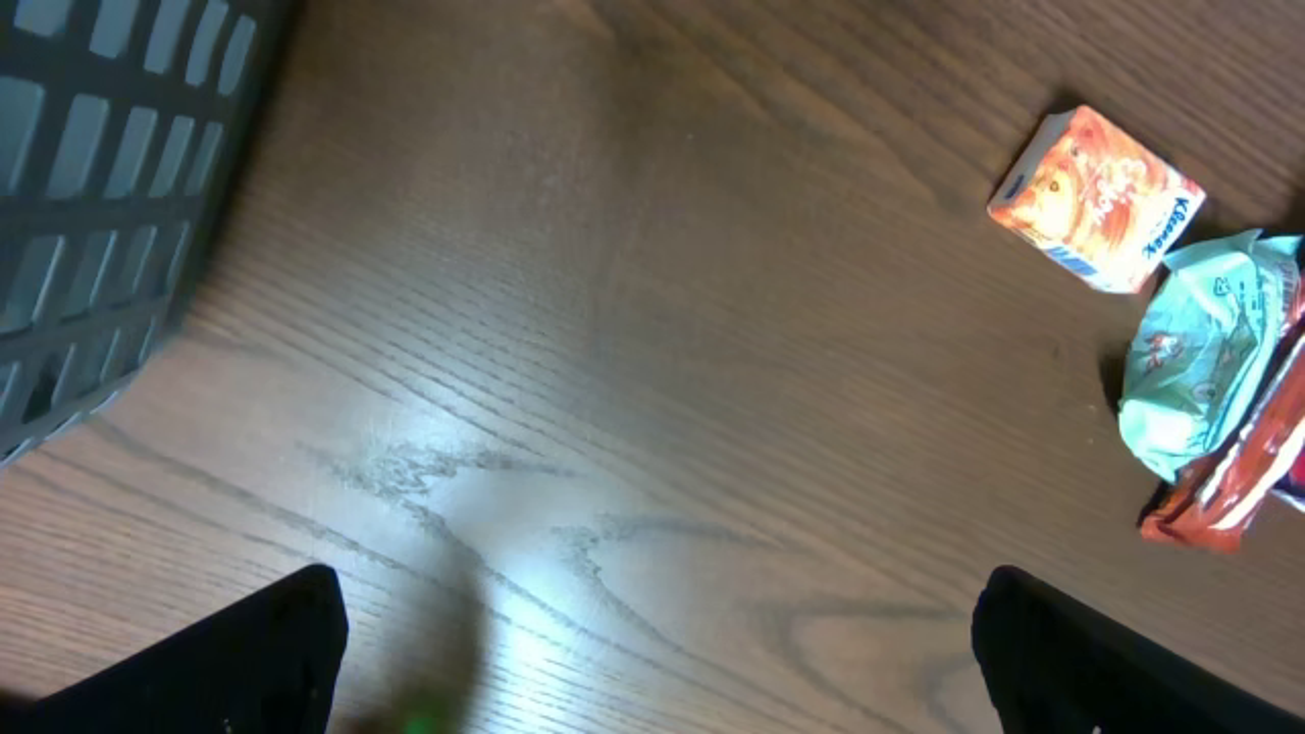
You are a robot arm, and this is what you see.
**Would the robot find the orange box at (1093, 200) narrow enough for its fingers, which open to 18 cm?
1) No
2) Yes**
2

**To move the teal packet at (1212, 329) onto the spot where the orange box at (1093, 200) is, which way and how far in camera left/right, up/down and forward/back?
1) left: 7 cm, up: 5 cm and back: 2 cm
2) left: 7 cm, down: 5 cm and back: 2 cm
3) right: 7 cm, down: 5 cm and back: 2 cm
4) right: 7 cm, up: 5 cm and back: 2 cm**
1

